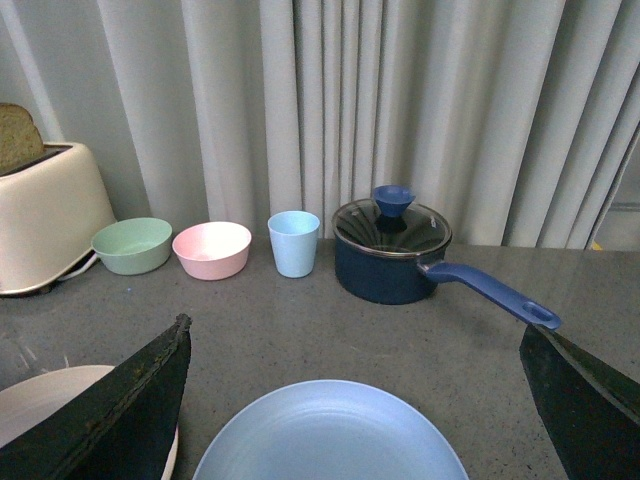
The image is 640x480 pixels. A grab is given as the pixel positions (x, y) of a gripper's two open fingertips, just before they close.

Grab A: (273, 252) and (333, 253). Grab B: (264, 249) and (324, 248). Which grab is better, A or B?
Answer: B

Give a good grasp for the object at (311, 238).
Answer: [[264, 250], [323, 248]]

